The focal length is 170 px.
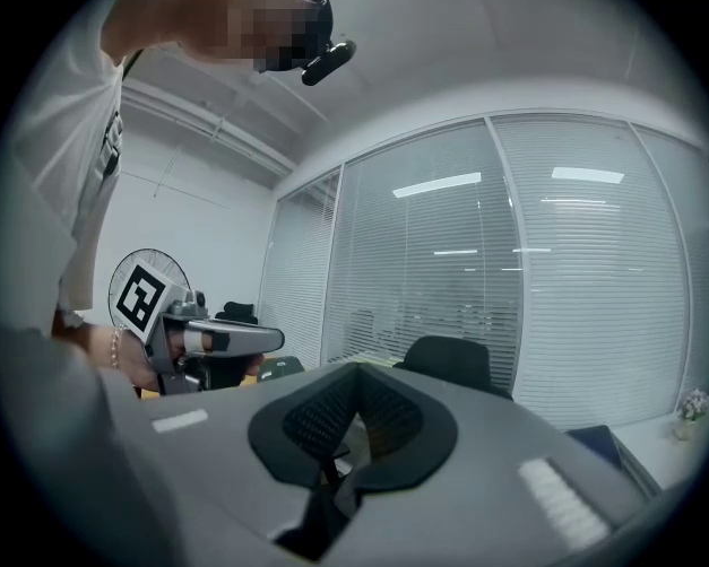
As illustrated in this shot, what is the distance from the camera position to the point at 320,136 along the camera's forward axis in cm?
167.7

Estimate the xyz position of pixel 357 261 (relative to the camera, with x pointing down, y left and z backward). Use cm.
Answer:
(-13.8, -2.1, -105.9)

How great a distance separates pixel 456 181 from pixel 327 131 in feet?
5.739

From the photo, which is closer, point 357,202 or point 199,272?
point 357,202

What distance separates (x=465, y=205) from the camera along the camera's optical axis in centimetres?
70.7

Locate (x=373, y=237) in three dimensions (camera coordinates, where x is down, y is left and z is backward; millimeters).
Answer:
(-278, -116, -1011)

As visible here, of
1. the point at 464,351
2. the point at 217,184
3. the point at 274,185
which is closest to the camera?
the point at 464,351

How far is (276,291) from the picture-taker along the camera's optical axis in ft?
5.288

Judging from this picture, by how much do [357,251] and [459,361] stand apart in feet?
2.674

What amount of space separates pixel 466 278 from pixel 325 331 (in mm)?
898

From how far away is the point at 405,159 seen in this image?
3.118ft

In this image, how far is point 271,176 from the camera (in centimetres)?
213.8

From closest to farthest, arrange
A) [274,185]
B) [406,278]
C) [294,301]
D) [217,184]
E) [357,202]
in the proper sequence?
[406,278]
[357,202]
[294,301]
[217,184]
[274,185]

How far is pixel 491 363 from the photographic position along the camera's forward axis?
21.92 inches

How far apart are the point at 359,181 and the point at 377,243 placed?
56.9 centimetres

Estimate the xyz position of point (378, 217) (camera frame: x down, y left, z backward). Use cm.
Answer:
(-41.2, -14.7, -101.6)

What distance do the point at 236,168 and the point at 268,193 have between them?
559mm

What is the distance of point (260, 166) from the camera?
6.586 ft

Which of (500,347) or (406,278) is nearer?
(500,347)

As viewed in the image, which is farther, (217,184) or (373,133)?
(217,184)

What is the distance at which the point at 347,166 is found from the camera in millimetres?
1276

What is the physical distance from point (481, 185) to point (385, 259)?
64.1cm

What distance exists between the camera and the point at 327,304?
1150mm
